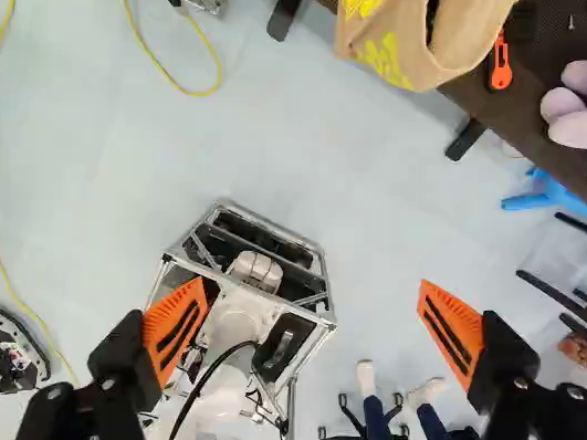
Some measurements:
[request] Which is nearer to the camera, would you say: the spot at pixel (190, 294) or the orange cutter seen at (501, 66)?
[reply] The spot at pixel (190, 294)
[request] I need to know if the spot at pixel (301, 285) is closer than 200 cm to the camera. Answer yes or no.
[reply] Yes
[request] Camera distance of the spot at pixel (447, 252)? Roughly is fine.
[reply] Roughly 131 cm
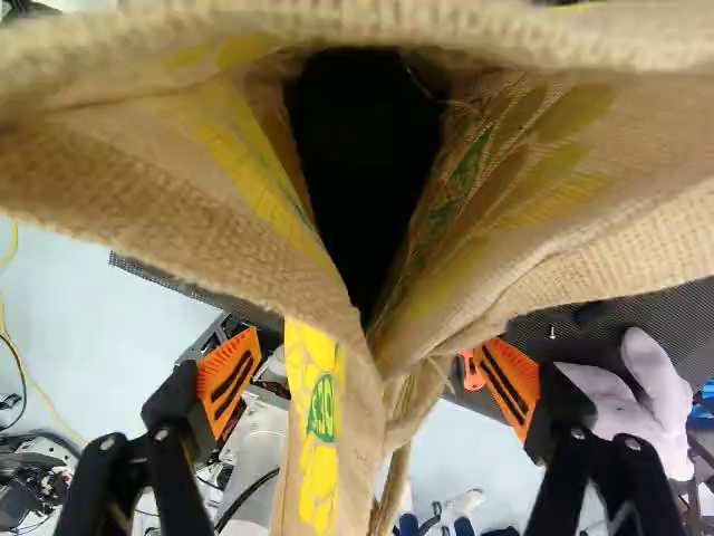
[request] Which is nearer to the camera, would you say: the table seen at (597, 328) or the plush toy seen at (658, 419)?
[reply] The plush toy
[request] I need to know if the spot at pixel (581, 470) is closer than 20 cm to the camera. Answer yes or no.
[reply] Yes
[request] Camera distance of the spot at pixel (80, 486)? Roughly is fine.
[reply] Roughly 8 cm
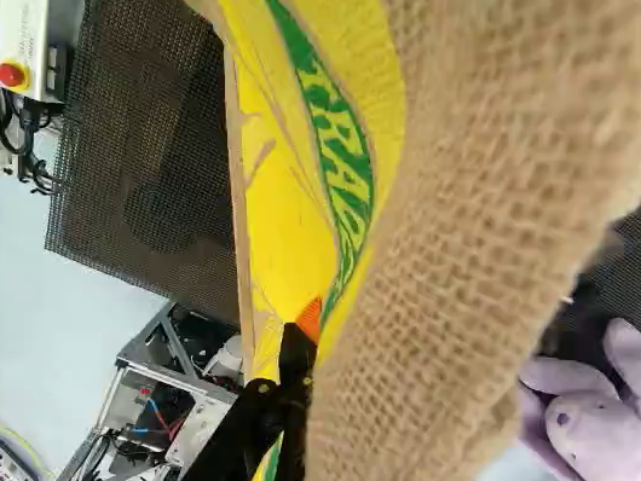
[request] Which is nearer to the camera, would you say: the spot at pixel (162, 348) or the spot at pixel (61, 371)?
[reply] The spot at pixel (162, 348)
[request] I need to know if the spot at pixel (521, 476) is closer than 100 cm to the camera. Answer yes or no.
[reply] No
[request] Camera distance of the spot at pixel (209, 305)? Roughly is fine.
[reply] Roughly 42 cm
